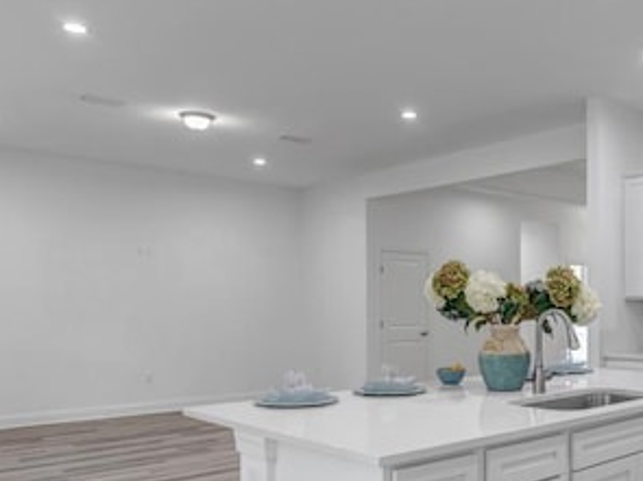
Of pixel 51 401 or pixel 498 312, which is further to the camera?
pixel 51 401

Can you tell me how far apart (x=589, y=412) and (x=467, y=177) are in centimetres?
547

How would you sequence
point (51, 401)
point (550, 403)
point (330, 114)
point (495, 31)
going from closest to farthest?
1. point (550, 403)
2. point (495, 31)
3. point (330, 114)
4. point (51, 401)

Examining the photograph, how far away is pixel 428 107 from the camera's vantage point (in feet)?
20.0

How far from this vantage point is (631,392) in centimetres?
282

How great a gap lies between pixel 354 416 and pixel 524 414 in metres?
0.59

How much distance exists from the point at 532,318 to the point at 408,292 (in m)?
6.18

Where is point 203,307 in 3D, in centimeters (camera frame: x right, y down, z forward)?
(-141, 88, 936)

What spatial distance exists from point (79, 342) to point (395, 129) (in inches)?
170

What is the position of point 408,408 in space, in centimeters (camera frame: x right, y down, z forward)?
(32, 61, 253)

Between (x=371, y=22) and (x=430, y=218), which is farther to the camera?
(x=430, y=218)

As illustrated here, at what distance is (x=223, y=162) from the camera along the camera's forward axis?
8.71 meters

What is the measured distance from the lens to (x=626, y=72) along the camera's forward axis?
16.1 ft

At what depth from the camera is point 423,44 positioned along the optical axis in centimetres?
469

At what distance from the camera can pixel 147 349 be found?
351 inches

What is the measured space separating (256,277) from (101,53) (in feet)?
16.1

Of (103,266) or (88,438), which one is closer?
(88,438)

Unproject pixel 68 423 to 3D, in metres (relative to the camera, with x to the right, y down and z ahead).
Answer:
(-2.67, 2.03, 8.28)

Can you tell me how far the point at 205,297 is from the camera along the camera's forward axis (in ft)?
30.8

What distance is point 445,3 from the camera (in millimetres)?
4034

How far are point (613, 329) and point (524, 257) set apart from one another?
4.57m

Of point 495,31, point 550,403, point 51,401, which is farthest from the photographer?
point 51,401

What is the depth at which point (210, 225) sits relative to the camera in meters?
9.50
